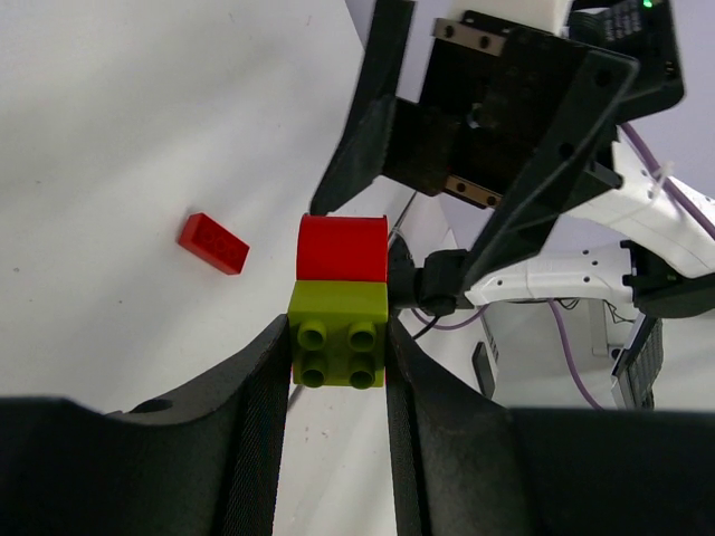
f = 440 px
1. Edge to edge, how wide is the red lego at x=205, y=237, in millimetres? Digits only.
36
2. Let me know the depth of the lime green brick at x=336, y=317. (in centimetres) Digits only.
13.4
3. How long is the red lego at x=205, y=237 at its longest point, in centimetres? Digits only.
6.6
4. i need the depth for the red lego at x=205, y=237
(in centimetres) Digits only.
40.0
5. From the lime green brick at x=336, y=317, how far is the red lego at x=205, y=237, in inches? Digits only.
11.8
